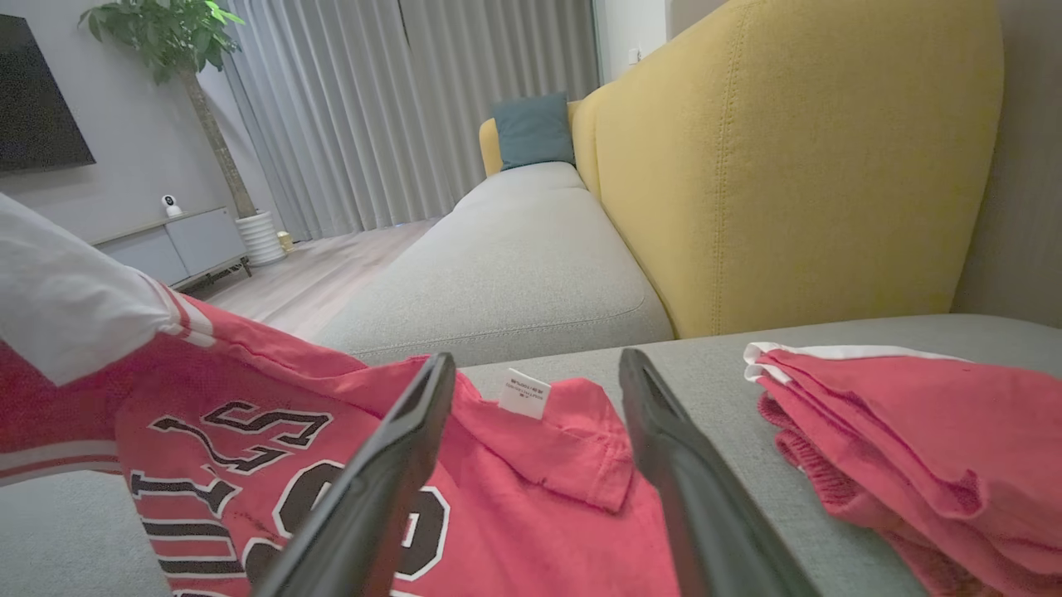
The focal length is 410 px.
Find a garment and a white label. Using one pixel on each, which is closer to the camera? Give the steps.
Garment: pixel (919, 436), depth ≈ 16.5 cm
White label: pixel (525, 392), depth ≈ 22.6 cm
Comparison: 16.5 < 22.6
Closer to the camera: garment
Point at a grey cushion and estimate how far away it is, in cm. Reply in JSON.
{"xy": [853, 566], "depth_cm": 16.8}
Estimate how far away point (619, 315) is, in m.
0.552
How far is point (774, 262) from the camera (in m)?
0.441
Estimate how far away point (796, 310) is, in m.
0.459
